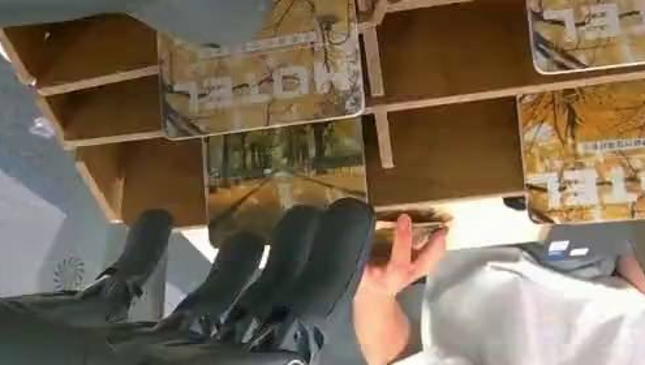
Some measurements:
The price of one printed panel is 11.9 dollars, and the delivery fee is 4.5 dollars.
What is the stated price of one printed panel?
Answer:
The stated price of one printed panel is 11.9 dollars.
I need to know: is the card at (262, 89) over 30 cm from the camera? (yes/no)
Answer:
no
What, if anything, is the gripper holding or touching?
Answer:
Unclear; possibly a printed panel.
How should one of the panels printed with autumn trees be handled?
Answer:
Hold the panel gently by its edges to avoid scratching the printed surface.
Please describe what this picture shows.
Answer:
The picture shows dark robotic fingers and a person's hand near a brown wooden unit with open compartments and panels printed with autumn tree scenes.
